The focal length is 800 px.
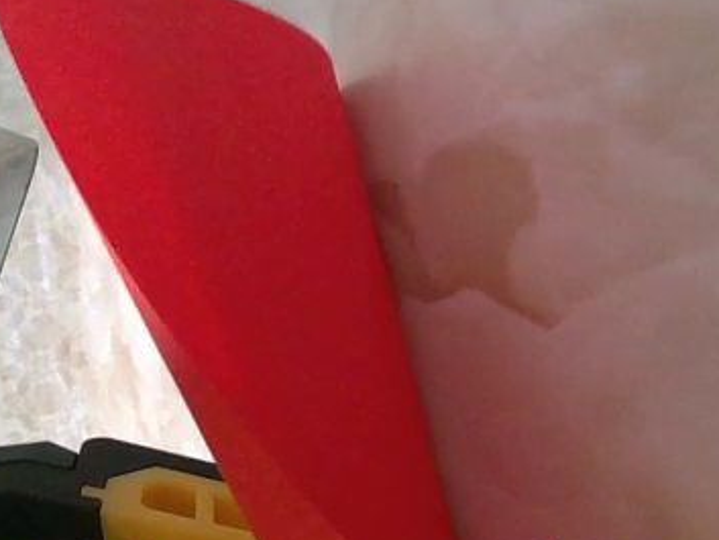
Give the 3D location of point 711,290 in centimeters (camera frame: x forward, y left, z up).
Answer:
(9.4, -4.1, -0.2)

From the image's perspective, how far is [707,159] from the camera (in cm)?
9.2

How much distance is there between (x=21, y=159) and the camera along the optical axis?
108 millimetres

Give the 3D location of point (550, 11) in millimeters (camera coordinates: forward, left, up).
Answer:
(108, -25, 34)

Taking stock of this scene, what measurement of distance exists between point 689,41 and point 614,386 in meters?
0.044

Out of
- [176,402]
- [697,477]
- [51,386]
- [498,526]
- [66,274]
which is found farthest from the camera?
[51,386]

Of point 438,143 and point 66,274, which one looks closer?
point 438,143

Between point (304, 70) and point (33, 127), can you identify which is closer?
point (304, 70)

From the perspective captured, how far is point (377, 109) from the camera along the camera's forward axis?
0.141 m

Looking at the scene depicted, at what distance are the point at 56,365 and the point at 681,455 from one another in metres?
0.314

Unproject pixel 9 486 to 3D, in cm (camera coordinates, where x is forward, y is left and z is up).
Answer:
(12.9, 5.8, -3.5)

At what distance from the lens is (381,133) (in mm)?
141

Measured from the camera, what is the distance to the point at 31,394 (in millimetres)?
407

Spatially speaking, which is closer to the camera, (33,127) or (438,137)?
(438,137)

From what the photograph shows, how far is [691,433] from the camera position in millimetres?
98

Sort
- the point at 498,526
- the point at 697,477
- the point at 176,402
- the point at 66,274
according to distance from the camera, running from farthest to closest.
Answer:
the point at 66,274 > the point at 176,402 > the point at 498,526 > the point at 697,477

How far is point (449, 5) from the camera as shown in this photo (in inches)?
4.87

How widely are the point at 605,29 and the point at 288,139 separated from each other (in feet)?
0.158

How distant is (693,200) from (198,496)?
0.097 m

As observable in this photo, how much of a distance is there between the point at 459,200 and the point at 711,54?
1.79 inches

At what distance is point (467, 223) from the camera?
0.414 feet

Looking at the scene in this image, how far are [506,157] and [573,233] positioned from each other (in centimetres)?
1.6

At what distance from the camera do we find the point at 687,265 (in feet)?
0.315
